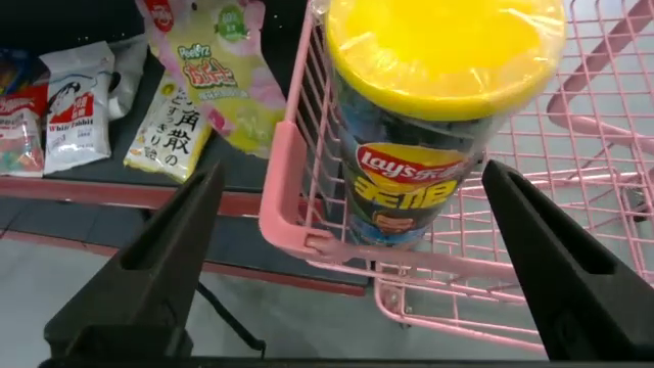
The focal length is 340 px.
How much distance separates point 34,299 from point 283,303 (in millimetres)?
837

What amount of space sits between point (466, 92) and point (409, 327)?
31.83 inches

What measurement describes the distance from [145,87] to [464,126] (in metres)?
0.637

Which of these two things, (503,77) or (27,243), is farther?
(27,243)

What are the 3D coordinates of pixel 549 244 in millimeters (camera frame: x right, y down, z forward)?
(56, 15, 84)

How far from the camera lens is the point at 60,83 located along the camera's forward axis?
0.583 meters

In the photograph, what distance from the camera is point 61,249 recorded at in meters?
1.110

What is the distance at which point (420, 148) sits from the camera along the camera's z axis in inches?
4.32

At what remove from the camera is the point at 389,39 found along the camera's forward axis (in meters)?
0.093

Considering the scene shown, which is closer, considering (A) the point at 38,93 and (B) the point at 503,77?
(B) the point at 503,77

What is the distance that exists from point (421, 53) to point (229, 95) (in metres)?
0.333

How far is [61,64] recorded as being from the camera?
592 millimetres

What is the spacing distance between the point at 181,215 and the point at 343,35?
69 mm

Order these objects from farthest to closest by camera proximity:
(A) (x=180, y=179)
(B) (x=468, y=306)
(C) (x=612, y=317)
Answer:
(B) (x=468, y=306) > (A) (x=180, y=179) > (C) (x=612, y=317)

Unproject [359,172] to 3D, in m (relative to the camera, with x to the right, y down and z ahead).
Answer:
(0.015, -0.005, 0.145)

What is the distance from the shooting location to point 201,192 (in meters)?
0.101

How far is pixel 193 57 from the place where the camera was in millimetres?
360

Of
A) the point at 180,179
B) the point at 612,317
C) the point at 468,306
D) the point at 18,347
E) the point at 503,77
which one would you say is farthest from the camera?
the point at 18,347

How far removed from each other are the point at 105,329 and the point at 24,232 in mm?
1411

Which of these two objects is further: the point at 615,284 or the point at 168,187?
the point at 168,187

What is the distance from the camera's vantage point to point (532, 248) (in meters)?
0.091

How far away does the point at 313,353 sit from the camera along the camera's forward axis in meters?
0.836

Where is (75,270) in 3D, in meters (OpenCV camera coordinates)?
(-0.799, 0.274, 1.071)
